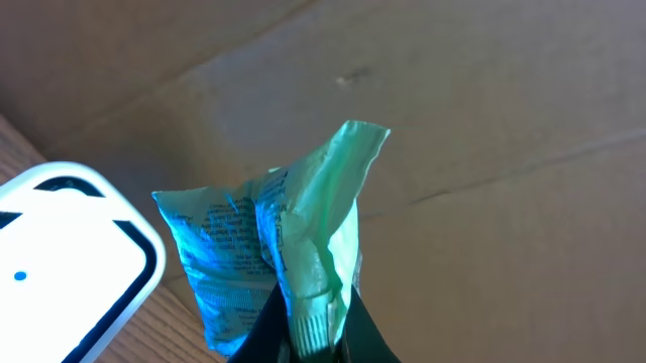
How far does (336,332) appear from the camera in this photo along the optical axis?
66 millimetres

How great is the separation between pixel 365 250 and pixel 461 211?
0.259 ft

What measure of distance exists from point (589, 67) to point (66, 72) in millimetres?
322

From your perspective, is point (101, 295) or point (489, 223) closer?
point (101, 295)

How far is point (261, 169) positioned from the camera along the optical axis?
239 mm

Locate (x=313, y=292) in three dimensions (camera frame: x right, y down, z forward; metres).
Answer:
(-0.001, 0.023, 0.067)

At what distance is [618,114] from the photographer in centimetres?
18.4

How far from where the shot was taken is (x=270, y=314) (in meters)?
0.07

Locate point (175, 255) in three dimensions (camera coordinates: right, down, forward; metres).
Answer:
(-0.131, 0.068, 0.294)

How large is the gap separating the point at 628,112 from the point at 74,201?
0.30 meters

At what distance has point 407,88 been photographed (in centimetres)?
19.6

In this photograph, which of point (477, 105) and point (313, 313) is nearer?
point (313, 313)

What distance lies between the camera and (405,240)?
252 millimetres

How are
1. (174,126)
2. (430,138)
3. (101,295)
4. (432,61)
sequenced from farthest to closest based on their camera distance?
(174,126)
(430,138)
(432,61)
(101,295)

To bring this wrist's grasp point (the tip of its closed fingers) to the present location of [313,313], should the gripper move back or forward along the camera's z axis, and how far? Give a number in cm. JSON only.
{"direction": "back", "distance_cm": 2.8}

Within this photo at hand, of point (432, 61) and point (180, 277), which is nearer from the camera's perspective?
point (432, 61)

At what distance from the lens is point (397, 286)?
278 millimetres

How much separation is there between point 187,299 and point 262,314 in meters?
0.27

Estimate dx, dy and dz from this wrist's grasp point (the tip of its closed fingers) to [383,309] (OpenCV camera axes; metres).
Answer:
(0.057, 0.082, 0.200)

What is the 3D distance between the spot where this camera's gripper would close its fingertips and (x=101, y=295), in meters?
0.13

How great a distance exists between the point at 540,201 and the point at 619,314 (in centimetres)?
13.5

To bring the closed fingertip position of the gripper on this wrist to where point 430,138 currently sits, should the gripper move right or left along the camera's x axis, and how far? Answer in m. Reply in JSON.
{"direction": "right", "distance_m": 0.071}

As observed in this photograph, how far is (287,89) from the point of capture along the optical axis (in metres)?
0.21

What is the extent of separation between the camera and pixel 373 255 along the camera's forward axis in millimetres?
265

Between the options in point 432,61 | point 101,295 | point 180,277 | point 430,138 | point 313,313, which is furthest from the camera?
point 180,277

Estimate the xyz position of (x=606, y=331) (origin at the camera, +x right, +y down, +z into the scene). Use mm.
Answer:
(238, 126, 270)

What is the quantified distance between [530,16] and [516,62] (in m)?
0.02
